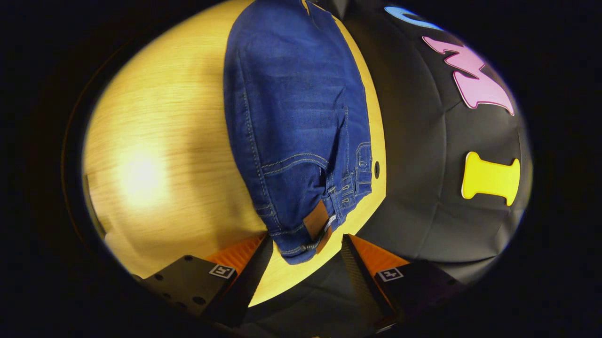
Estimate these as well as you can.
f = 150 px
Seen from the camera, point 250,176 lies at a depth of 12 centimetres.
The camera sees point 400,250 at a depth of 40 centimetres.
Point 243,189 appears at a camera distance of 12 centimetres.
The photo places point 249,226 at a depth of 12 centimetres.
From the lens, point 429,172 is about 35 centimetres away.
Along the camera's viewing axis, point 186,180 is 8 centimetres out.
